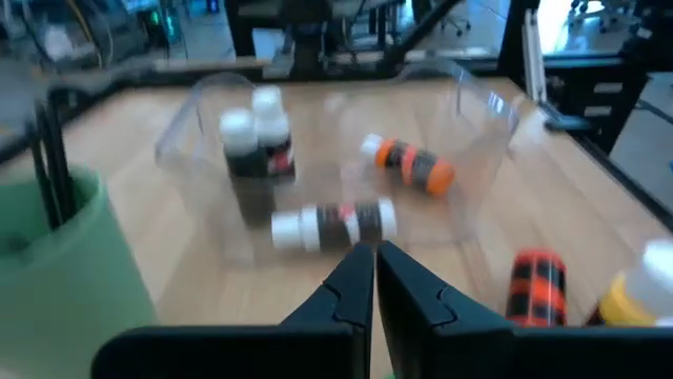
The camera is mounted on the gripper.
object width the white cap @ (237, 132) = 26 millimeters
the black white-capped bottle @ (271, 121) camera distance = 277 millimeters
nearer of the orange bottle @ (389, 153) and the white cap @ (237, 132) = The white cap
